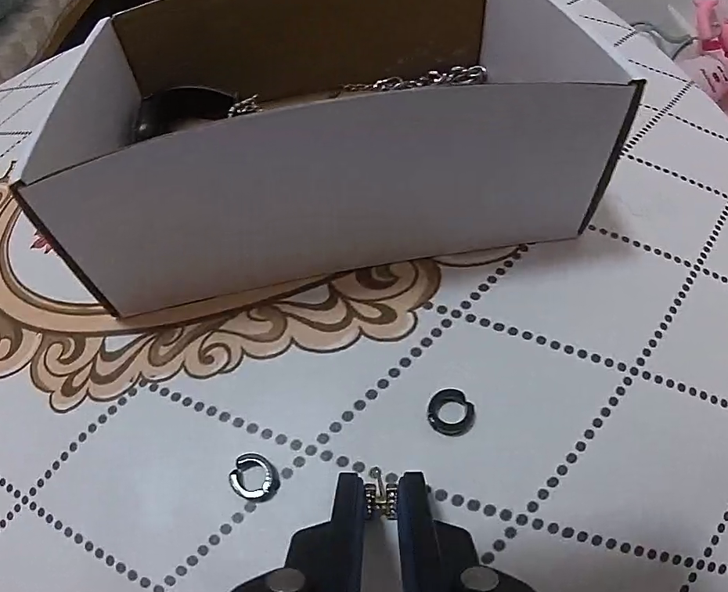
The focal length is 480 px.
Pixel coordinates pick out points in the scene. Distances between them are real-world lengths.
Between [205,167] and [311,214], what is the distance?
0.035 m

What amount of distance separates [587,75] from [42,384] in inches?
8.61

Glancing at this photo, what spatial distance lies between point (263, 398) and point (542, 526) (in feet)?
0.295

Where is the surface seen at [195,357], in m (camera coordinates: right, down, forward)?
(-0.055, 0.019, 0.150)

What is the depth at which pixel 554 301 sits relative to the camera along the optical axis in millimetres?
154

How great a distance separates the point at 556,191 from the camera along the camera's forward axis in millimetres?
146

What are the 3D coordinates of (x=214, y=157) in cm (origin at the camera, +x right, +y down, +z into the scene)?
(-3.7, -3.5, 11.3)

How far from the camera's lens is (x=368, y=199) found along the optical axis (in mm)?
137

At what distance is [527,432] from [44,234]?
153mm

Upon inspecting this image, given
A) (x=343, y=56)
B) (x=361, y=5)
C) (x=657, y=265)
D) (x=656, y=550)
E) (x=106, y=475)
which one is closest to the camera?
(x=656, y=550)

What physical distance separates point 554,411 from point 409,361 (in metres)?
0.047

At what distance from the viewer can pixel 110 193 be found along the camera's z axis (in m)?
0.113

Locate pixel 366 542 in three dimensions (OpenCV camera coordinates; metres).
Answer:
(0.000, 0.065, 0.116)

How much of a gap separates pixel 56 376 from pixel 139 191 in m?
0.085

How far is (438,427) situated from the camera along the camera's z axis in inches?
5.17

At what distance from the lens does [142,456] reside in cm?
13.2

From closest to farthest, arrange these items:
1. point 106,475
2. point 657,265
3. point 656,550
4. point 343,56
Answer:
point 656,550, point 106,475, point 657,265, point 343,56

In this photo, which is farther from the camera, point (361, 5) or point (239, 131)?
point (361, 5)

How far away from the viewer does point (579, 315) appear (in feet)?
0.495

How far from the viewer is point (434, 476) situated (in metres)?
0.125

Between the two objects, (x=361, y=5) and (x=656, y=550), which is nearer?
(x=656, y=550)

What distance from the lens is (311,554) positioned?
0.084 m

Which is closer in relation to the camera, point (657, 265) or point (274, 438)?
point (274, 438)
